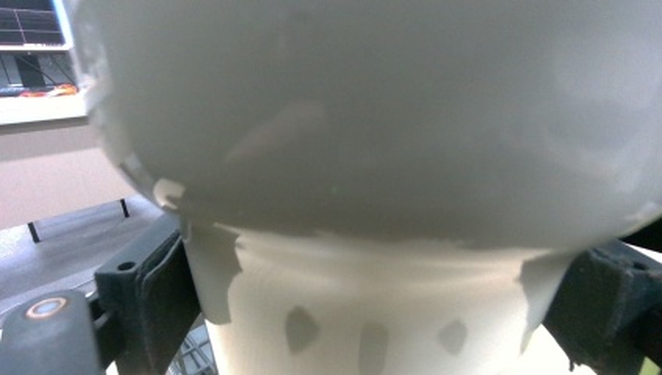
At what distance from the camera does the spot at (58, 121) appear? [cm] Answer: 116.0 centimetres.
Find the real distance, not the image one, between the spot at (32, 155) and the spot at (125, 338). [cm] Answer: 145.0 centimetres.
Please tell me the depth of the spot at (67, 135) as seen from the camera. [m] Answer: 1.189 metres.
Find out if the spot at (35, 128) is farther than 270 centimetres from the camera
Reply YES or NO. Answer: NO.
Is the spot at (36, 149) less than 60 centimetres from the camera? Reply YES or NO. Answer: NO.
